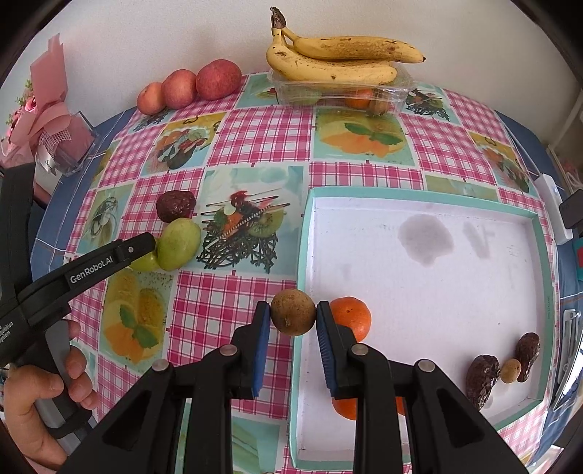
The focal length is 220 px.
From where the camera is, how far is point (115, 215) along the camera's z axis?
0.818ft

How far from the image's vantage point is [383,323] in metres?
0.167

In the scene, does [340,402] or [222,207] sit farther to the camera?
[222,207]

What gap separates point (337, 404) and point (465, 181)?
0.265 meters

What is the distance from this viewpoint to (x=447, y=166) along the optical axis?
0.667ft

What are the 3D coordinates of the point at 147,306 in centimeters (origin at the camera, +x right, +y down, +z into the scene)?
(-15.3, 6.0, 20.0)

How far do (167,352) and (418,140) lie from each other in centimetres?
37.3

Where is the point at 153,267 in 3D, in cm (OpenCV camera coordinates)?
(-13.5, 1.6, 19.1)

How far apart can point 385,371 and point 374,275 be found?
128 millimetres

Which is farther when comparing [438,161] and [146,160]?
[146,160]

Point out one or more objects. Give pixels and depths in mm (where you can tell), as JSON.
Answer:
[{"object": "brown round fruit", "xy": [292, 316], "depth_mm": 114}, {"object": "tray", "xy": [539, 277]}]

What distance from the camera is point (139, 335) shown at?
0.189 metres

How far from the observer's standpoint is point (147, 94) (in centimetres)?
28.6

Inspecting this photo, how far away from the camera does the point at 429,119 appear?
244 mm

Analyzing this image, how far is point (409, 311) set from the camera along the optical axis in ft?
0.545

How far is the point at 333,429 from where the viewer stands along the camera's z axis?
14.2 cm

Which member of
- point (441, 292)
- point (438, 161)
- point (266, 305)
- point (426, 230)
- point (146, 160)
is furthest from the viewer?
point (146, 160)

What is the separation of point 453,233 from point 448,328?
0.307ft
